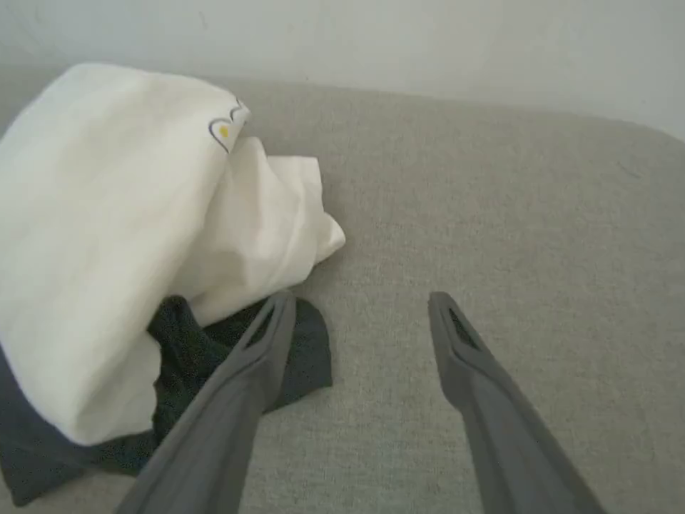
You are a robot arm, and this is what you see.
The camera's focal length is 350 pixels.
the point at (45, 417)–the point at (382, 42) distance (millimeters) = 450
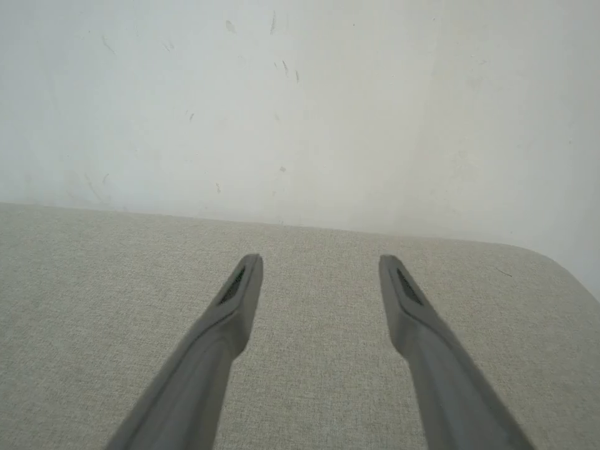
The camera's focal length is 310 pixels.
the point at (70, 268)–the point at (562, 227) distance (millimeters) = 746
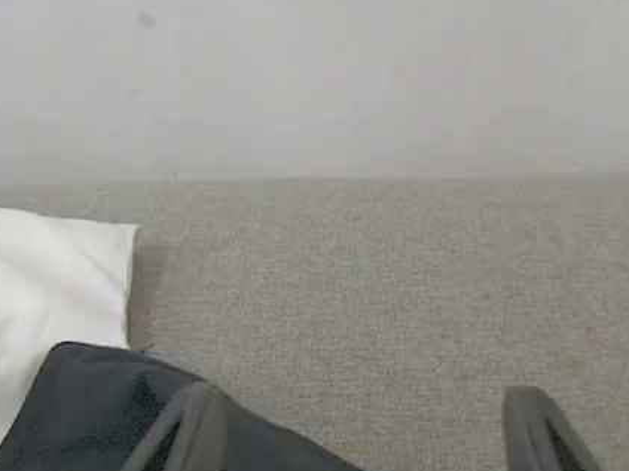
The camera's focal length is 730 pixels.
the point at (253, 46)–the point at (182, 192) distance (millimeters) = 135
